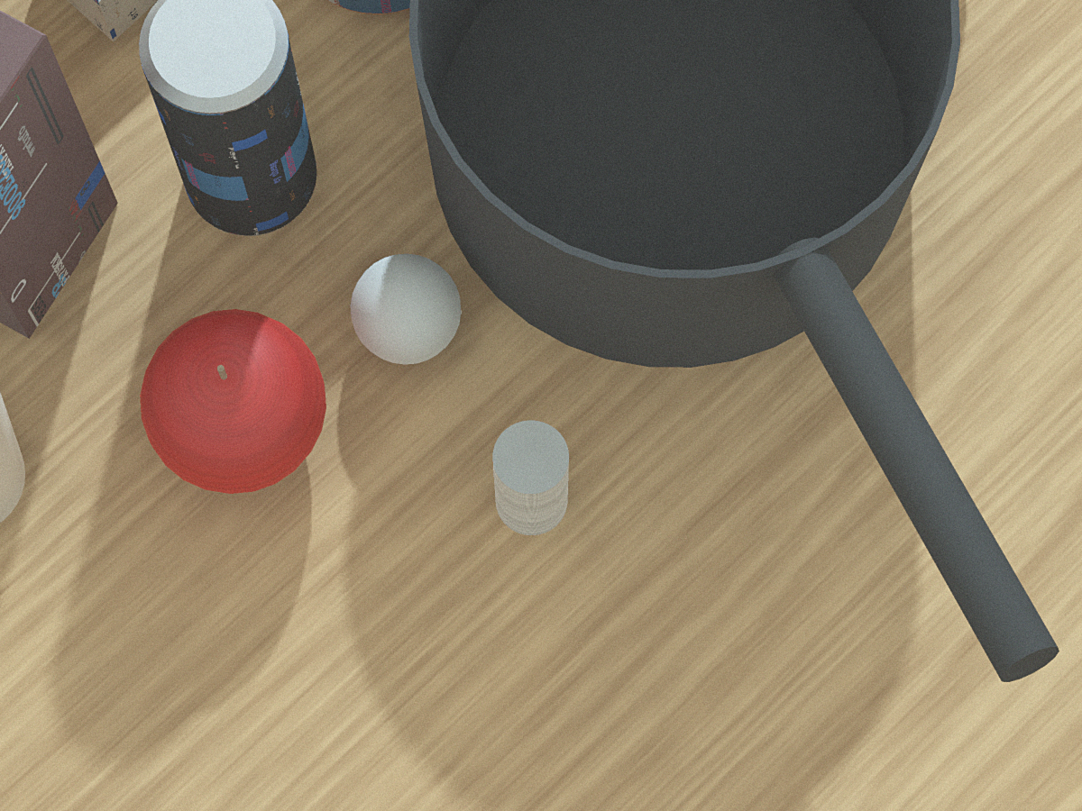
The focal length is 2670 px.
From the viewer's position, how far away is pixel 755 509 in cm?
103.5

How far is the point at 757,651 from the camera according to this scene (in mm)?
1019

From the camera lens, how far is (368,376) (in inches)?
41.34

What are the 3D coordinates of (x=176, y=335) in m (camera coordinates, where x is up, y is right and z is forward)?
(0.026, -0.136, 0.999)

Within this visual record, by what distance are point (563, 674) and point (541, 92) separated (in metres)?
0.238

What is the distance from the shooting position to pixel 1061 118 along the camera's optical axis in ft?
3.546

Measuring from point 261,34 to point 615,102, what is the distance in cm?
18.5

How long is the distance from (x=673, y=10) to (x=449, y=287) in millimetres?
160

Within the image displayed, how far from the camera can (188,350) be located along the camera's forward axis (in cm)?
98.9

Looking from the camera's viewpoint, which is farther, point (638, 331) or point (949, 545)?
point (638, 331)

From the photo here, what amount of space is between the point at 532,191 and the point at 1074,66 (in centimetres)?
22.7

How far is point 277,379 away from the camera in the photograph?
0.987 meters

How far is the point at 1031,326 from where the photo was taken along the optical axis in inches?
41.56

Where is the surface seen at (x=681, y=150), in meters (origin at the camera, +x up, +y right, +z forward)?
(0.103, 0.056, 1.073)

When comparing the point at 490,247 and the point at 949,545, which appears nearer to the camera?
the point at 949,545

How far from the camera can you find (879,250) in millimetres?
1043
